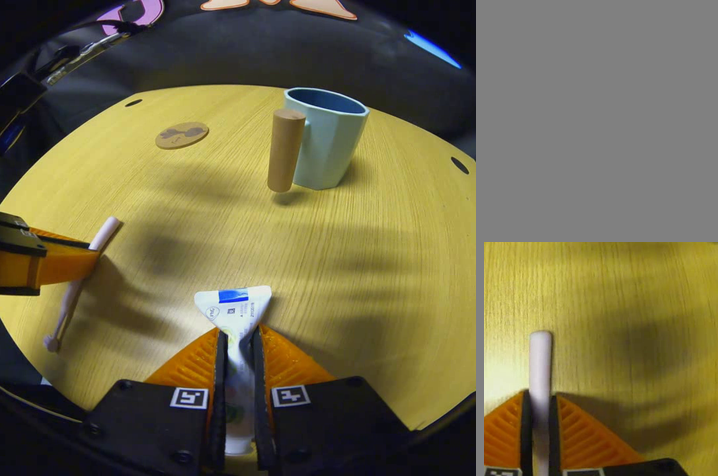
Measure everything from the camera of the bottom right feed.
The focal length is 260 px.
[request] In terms of distance to the camera, which is greater: the pale pink toothbrush at column 540, row 367 or the surface at column 695, row 355?
[reply] surface at column 695, row 355
[request] Depth estimate for the surface at column 563, row 415, please. (Unit: centimetres)
[reply] 13.4
[request] Please report the distance between the lens and the surface at column 583, row 333. (Unit: centimetres)
[reply] 15.6
[request] Can you tell me whether the surface at column 632, row 397 or the surface at column 530, row 344 is closer to the camera?
[reply] surface at column 530, row 344
[request] the surface at column 666, row 412 further than 8 centimeters from cam
Write 1 for yes and 0 for no.
[reply] 1
[request] If you measured straight from the surface at column 530, row 344 to the surface at column 583, row 333 with a ruler, what would you get in centimetres?
[reply] 3.4
[request] How distant is the surface at column 632, row 397 from the pale pink toothbrush at column 540, row 367 in centimetres?
[reply] 6.4
[request] Looking at this photo, what's the depth of the surface at column 663, row 376 in centimetres?
[reply] 17.0
